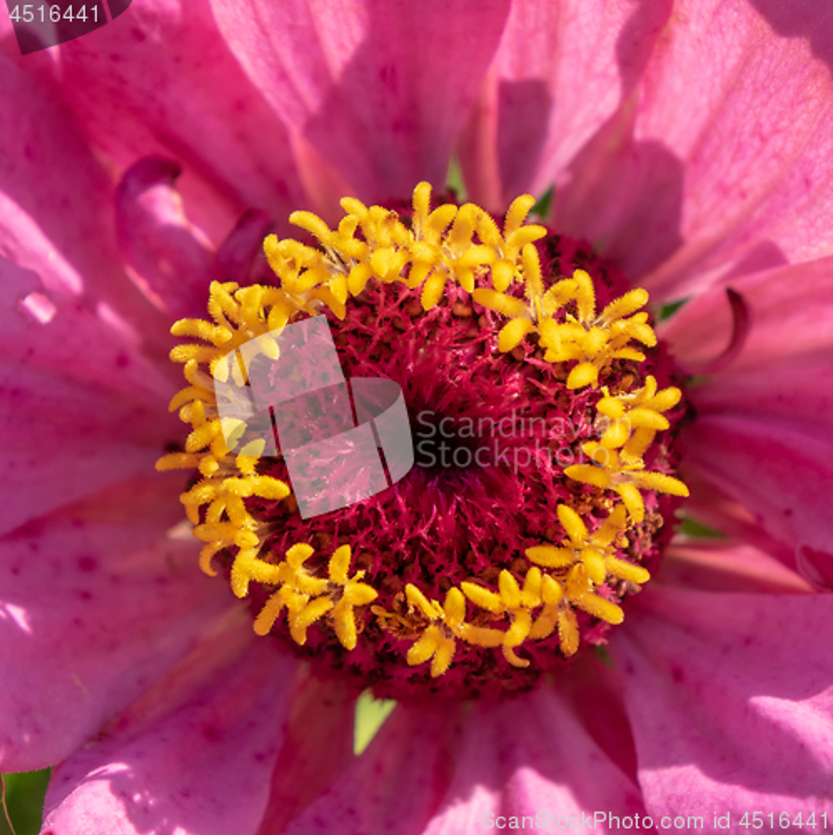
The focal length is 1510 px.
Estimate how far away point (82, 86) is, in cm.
7.7
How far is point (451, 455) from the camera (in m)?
0.075
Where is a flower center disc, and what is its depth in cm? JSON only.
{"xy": [479, 435], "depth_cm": 7.4}
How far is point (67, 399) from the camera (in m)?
0.080
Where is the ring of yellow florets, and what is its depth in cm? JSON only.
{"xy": [528, 314], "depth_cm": 7.3}
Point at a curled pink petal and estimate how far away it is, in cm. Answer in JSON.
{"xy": [161, 239], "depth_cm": 8.0}
